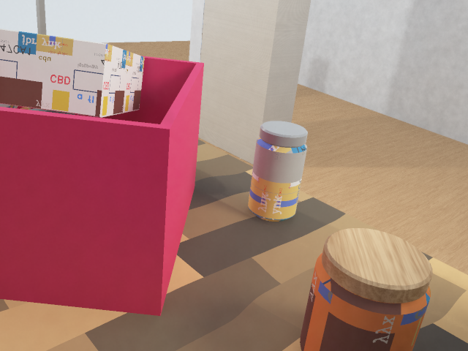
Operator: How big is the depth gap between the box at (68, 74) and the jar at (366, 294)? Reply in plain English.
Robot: I'd say 8.5 cm.
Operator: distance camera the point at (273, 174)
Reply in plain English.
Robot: The depth is 54.3 cm.
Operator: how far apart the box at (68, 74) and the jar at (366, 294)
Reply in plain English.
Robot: The distance is about 29.7 cm.
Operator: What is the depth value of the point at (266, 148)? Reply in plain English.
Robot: Roughly 53.7 cm from the viewpoint.
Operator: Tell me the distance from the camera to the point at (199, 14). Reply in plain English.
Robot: 294.2 cm from the camera.
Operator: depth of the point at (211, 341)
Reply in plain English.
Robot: About 38.1 cm from the camera.
